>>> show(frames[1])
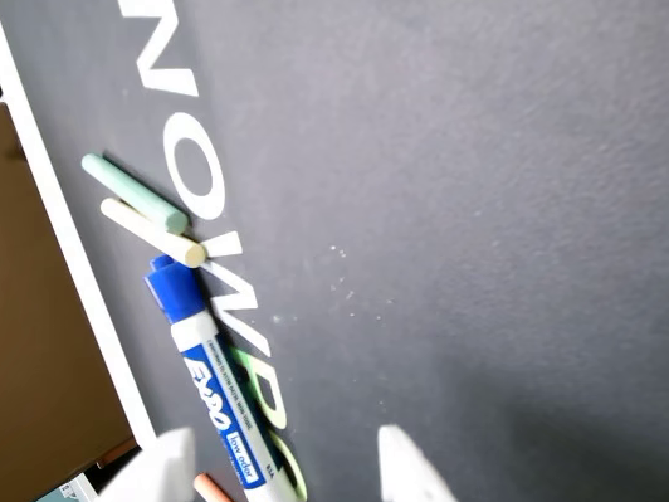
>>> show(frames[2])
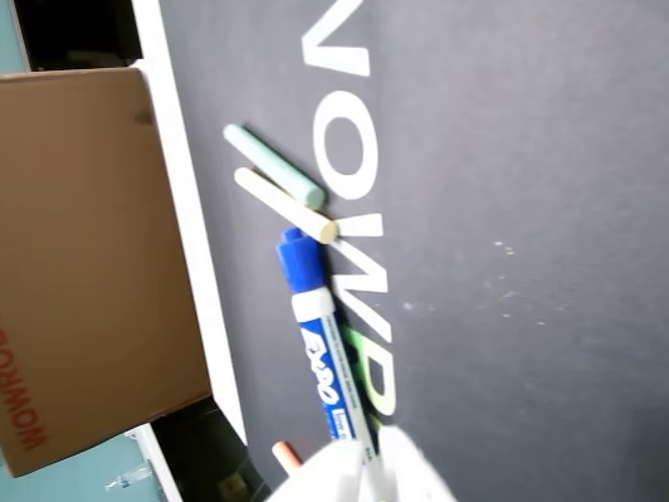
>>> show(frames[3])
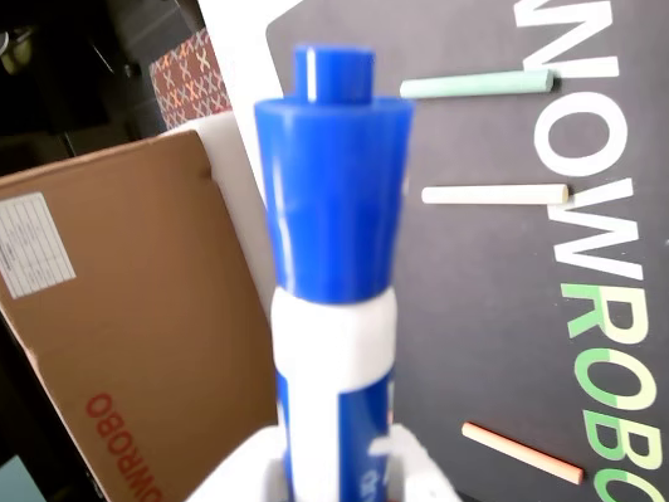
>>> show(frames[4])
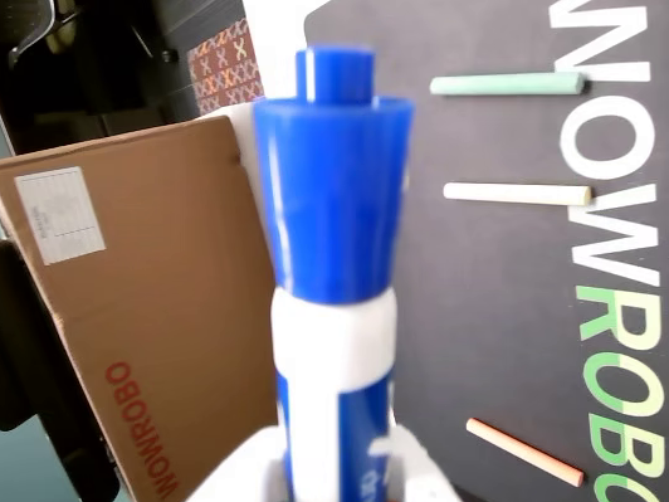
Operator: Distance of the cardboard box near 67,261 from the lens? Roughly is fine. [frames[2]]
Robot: 19 in
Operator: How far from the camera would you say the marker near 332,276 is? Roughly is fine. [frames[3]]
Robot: 3 in
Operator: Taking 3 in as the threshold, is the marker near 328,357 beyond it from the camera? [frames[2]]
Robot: Yes
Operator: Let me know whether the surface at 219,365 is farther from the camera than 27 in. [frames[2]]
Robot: No
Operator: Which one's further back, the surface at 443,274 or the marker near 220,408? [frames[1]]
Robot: The marker near 220,408
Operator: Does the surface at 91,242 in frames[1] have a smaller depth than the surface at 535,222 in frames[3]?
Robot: No
